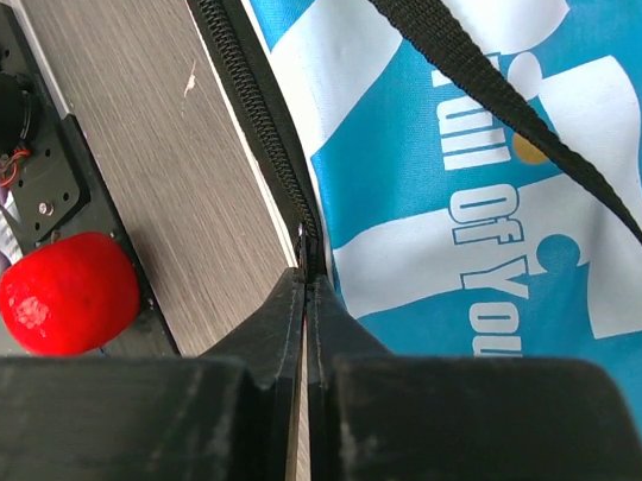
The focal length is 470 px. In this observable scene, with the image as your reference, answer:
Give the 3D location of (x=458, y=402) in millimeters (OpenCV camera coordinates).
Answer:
(9, 11, 33)

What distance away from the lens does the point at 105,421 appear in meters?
0.03

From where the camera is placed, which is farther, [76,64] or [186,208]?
[76,64]

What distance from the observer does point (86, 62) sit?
336mm

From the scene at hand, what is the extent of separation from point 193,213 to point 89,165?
10.4 centimetres

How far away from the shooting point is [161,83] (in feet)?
0.99

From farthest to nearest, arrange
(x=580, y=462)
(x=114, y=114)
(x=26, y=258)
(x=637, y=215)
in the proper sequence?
(x=114, y=114) → (x=26, y=258) → (x=637, y=215) → (x=580, y=462)

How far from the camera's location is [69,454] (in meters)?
0.03

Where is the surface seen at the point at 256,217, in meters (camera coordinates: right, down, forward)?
(-0.038, -0.013, 0.271)

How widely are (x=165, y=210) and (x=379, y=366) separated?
291 millimetres

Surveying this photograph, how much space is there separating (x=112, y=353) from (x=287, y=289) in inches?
10.02

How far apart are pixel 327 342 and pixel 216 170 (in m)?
0.21

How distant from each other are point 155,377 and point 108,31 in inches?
14.20

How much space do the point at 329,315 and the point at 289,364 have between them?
2.7 centimetres

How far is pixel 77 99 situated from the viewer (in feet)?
1.12

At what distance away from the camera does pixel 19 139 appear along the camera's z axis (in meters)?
0.34

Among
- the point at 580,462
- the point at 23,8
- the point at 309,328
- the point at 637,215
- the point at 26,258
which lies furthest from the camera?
the point at 23,8

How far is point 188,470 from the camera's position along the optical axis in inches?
1.17

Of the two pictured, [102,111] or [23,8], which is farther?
[23,8]

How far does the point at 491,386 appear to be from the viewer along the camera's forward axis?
0.03 m

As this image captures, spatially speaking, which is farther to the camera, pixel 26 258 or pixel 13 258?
pixel 13 258

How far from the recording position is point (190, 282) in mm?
294

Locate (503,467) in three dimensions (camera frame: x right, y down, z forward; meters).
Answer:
(0.012, 0.014, 0.030)
